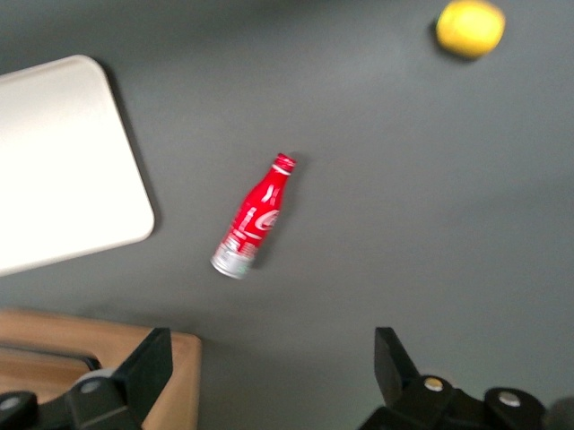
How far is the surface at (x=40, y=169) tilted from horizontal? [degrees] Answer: 0 degrees
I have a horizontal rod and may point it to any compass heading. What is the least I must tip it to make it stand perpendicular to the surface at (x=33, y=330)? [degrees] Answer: 1 degree
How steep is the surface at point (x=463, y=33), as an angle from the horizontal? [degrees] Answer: 48 degrees
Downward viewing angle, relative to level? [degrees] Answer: 77 degrees
